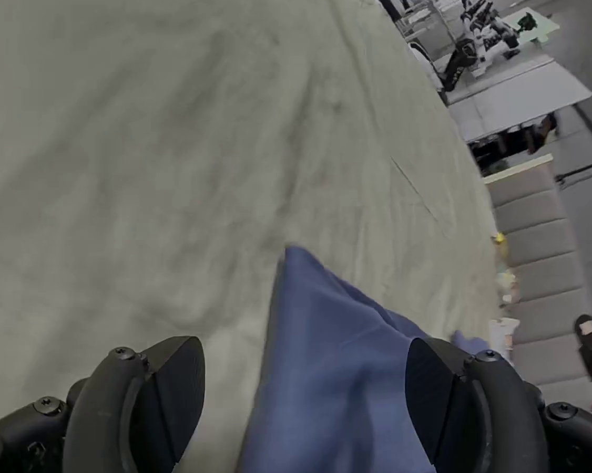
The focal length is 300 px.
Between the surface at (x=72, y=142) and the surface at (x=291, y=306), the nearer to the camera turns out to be the surface at (x=72, y=142).
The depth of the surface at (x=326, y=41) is 30.4 cm.
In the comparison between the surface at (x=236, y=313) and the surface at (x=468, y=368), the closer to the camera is the surface at (x=468, y=368).
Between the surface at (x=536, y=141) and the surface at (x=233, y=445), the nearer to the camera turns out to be the surface at (x=233, y=445).
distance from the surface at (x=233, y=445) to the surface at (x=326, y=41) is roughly 38.6 cm
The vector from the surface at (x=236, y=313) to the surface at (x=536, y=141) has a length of 477.9 cm.
